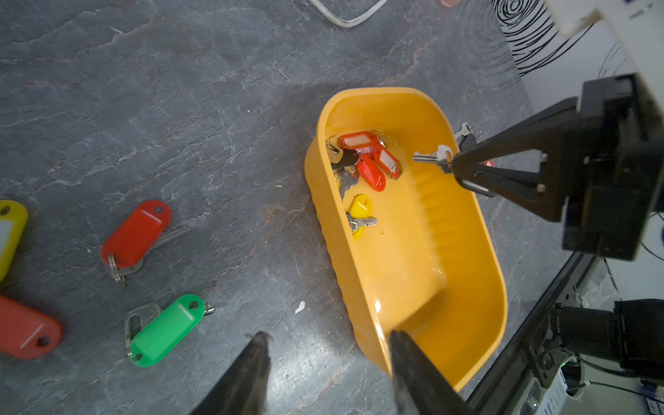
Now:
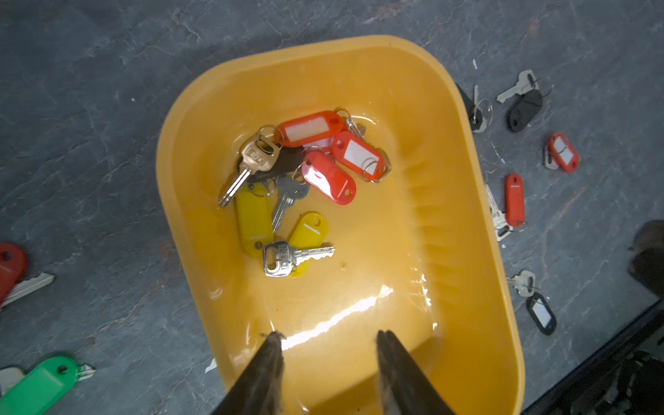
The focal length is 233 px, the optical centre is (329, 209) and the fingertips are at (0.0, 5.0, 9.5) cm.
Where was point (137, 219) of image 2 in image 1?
[249, 190]
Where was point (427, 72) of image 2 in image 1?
[432, 111]
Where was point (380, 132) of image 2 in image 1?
[395, 149]
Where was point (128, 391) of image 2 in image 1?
[239, 328]
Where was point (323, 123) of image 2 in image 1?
[366, 138]
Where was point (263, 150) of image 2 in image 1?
[332, 150]
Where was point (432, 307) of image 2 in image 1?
[438, 267]
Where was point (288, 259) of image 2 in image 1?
[352, 223]
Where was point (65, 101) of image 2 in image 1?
[205, 106]
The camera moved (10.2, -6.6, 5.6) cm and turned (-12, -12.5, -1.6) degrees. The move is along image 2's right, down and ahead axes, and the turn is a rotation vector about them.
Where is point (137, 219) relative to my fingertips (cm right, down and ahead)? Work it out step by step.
Match in image 1: (249, 190)
Lens distortion: small
Corrected for the turn = (249, 190) rotated by (12, 12.5, 1.6) degrees = (302, 140)
Parallax in x = 302 - 137 = 165 px
Pixels from centre = 302 - 329 = -27 px
Depth = (focal length * move right - pixels from centre * move ahead) / parallax = (233 * 10.2 - (-27) * 5.6) / 165 = (2376.6 - (-151.2)) / 165 = 2527.8 / 165 = 15.3 cm
Right of the camera = (x - centre x) * depth / focal length = (137 - 329) * 15.3 / 233 = -12.6 cm
Down from the camera = (y - centre y) * depth / focal length = (219 - 209) * 15.3 / 233 = 0.7 cm
Offset = (right, down, depth) - fingertips = (-12.6, 0.7, 15.3) - (0.0, 5.0, 9.5) = (-12.6, -4.3, 5.8) cm
Between the fingers? no
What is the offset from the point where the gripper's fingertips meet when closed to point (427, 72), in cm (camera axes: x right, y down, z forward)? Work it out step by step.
Match in image 1: (432, 111)
Lens distortion: small
Corrected for the turn = (432, 111) rotated by (12, 12.5, 1.6) degrees = (525, 30)
Parallax in x = 525 - 427 = 98 px
Pixels from centre = 525 - 329 = 196 px
Depth = (focal length * move right - pixels from centre * move ahead) / parallax = (233 * 10.2 - 196 * 5.6) / 98 = (2376.6 - 1097.6) / 98 = 1279 / 98 = 13.1 cm
Right of the camera ~ 5.5 cm
Down from the camera ~ -7.2 cm
Offset = (right, down, depth) - fingertips = (5.5, -7.2, 13.1) - (0.0, 5.0, 9.5) = (5.5, -12.2, 3.6) cm
Between the fingers? no
